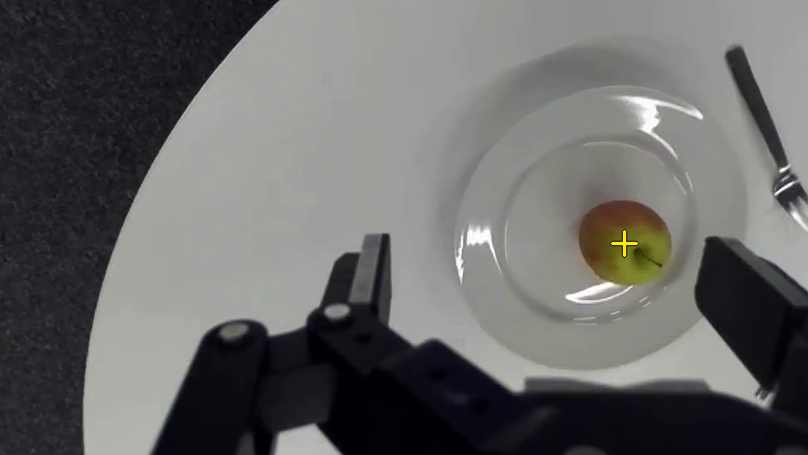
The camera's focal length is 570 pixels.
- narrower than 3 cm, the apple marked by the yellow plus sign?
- No
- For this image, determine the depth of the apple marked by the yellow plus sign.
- 42.2 cm
